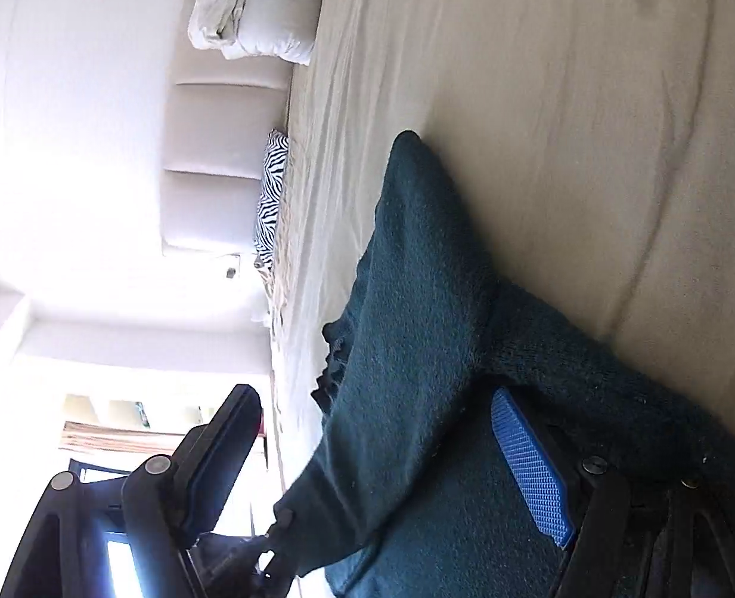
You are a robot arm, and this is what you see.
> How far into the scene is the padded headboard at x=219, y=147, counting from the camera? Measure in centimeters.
168.9 cm.
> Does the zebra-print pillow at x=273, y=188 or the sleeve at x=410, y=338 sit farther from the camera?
The zebra-print pillow.
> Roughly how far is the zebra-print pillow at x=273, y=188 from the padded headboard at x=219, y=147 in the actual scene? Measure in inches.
17.8 in.
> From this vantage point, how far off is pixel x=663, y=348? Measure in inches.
3.0 in.
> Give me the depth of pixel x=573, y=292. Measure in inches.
4.4 in.
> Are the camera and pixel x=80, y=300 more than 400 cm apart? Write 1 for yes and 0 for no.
0
